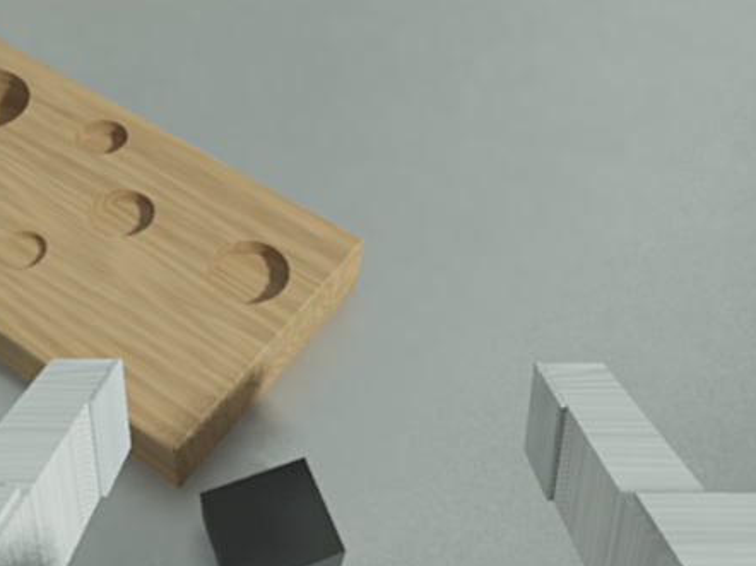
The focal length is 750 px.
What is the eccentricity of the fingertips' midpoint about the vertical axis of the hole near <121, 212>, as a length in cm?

9.8

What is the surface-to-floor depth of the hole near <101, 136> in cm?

0.6

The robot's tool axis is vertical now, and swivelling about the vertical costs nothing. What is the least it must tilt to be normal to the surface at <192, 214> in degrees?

0

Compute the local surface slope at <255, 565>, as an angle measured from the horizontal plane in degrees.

0

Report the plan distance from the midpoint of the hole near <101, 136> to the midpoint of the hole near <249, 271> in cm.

7.0

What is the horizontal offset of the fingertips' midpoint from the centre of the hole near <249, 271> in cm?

6.4

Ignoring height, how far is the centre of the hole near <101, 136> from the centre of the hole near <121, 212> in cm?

3.3

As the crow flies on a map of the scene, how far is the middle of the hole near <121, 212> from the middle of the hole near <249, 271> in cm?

4.2

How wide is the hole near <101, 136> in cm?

1.6

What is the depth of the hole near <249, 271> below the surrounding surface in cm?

0.6

